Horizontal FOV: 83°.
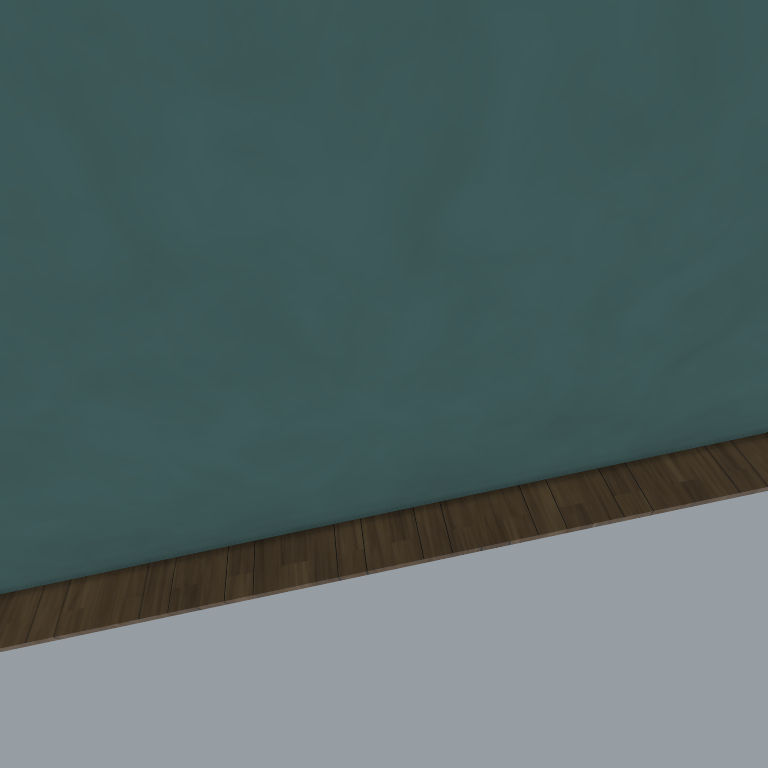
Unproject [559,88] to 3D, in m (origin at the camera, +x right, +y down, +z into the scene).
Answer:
(0.335, -0.565, 0.835)

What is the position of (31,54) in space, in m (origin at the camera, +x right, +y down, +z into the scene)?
(-0.551, -0.515, 0.683)

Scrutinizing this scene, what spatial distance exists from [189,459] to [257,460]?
0.230 meters

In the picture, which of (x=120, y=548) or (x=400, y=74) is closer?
(x=400, y=74)

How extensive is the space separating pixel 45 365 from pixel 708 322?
1.961 m

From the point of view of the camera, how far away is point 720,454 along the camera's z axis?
6.764 ft

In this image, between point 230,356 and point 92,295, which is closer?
point 92,295

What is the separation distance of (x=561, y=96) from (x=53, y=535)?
226.0cm

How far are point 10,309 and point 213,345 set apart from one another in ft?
1.439

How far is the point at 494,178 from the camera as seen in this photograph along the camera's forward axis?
0.948 meters

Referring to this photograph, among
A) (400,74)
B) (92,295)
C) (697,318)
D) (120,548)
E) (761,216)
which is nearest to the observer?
(400,74)

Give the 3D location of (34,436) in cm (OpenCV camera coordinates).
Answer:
(-106.2, 16.0, 132.8)

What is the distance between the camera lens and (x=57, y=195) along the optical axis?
0.839 m

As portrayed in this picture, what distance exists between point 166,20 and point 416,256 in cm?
62.2

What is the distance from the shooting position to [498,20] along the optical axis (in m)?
0.742

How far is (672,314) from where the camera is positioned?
1.365 meters

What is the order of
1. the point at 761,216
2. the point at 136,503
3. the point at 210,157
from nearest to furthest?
the point at 210,157, the point at 761,216, the point at 136,503

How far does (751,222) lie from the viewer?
1.145 m

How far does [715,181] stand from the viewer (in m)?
1.038

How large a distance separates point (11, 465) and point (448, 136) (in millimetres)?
1625

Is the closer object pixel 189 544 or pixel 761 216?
pixel 761 216

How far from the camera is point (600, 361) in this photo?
4.874 ft

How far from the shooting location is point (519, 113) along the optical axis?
0.858 m
